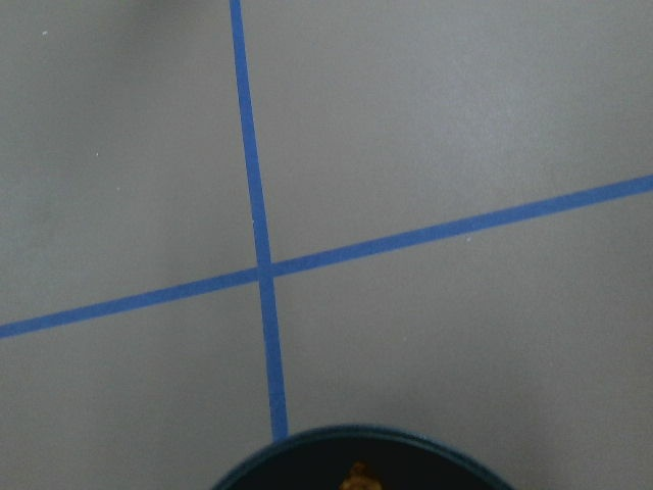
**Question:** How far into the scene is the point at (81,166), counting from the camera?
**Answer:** 0.384 m or so.

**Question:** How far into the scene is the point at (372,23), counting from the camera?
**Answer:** 0.377 m or so.

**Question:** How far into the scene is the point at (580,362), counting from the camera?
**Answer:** 0.256 m or so.

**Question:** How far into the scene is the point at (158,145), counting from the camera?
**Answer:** 0.375 m or so.

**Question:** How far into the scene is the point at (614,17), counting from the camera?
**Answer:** 0.332 m or so.

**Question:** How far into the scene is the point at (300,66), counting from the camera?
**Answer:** 0.376 m or so.

